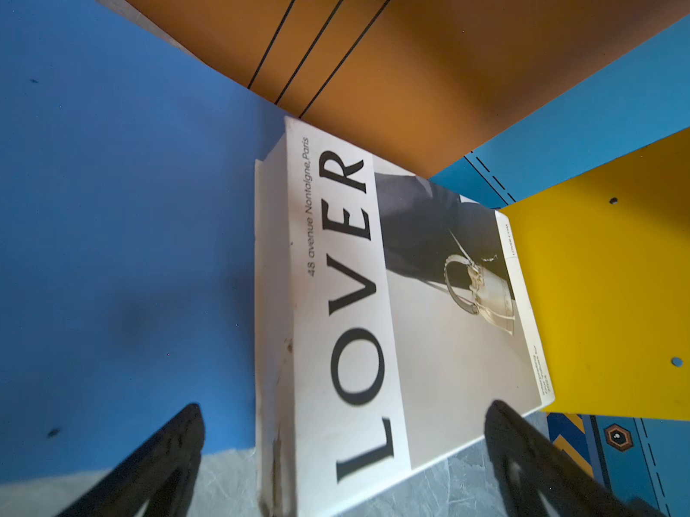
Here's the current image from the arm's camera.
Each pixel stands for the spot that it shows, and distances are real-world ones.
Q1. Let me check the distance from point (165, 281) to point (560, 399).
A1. 32.1 centimeters.

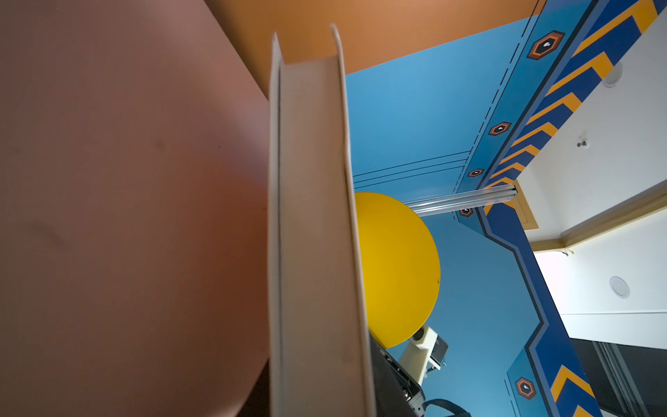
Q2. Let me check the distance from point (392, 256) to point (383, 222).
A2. 4.6 centimeters.

